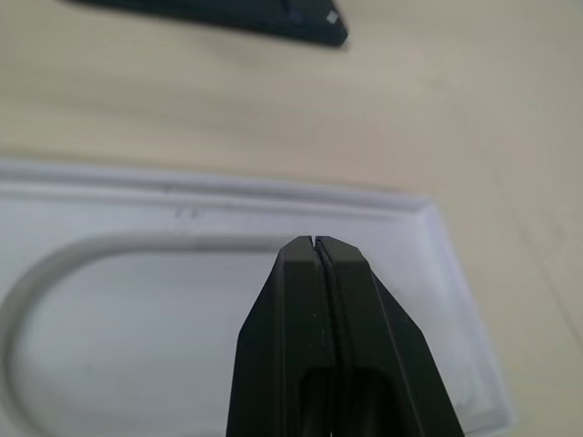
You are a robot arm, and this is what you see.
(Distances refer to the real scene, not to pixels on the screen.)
the point at (452, 257) distance from the point at (271, 23): 5.8 inches
camera depth of the point at (77, 198): 4.5 inches
front-most of the point at (41, 427), the point at (579, 345): the point at (41, 427)
the point at (79, 318) depth (from camera): 4.0 inches
the point at (452, 257) camera depth: 6.4 inches
the point at (271, 23)-the point at (19, 283) closer to camera: the point at (19, 283)
the point at (79, 318) / the point at (19, 283) distance: 0.7 inches
